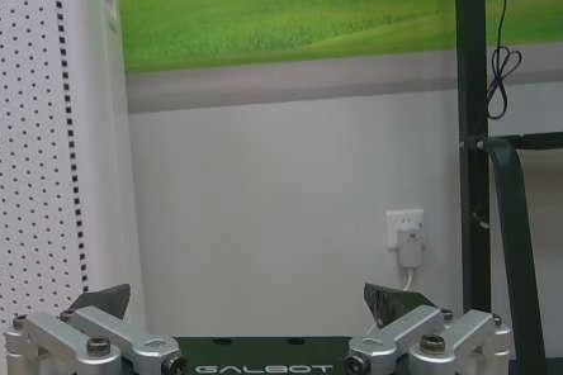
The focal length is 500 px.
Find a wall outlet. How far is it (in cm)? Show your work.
Location: (400, 219)
Opposite edges: (386, 229), (422, 229)
Apparent span = 422 - 386 = 36 px
Actual span ~ 7.7 cm
Distance from the camera = focal length * actual span / apparent span = 500 * 7.7 / 36 = 106.9 cm
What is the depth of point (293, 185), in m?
1.078
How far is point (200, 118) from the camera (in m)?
1.062
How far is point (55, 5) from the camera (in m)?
0.581
